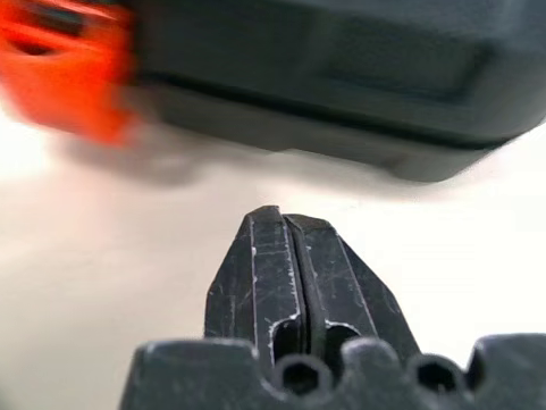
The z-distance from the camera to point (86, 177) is 12.7 cm.
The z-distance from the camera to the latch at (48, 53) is 10.1 cm.
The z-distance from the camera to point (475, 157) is 13.1 cm.
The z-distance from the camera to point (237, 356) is 5.3 cm.
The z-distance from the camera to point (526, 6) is 10.8 cm.
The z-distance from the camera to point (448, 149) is 12.8 cm.
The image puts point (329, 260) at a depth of 7.3 cm.
